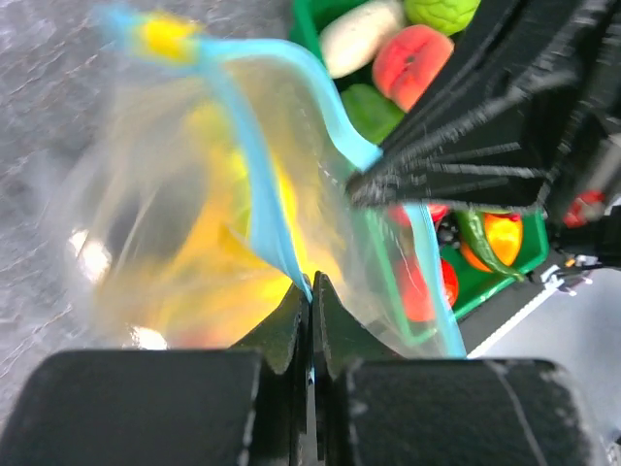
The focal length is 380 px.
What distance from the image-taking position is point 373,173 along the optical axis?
16.1 centimetres

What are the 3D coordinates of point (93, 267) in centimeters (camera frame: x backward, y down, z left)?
(-33.5, 2.9, 19.7)

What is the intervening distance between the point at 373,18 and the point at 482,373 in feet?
1.290

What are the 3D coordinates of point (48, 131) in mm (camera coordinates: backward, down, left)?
(-312, -85, 222)

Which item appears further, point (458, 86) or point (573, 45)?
point (458, 86)

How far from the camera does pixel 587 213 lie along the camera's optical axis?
0.146 meters

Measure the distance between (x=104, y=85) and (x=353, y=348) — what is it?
34.5cm

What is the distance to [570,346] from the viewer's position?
2.091 ft

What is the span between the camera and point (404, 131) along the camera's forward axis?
0.152 m

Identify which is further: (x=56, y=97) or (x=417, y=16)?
(x=417, y=16)

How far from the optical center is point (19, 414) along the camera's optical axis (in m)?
0.031

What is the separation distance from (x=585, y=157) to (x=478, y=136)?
0.036 metres

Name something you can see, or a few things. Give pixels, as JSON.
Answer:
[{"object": "light-blue zipper", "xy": [262, 209]}]

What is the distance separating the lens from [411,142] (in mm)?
147

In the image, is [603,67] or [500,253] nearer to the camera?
[603,67]

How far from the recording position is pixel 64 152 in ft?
1.044

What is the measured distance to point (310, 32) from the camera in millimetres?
333

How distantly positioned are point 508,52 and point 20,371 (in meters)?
0.410
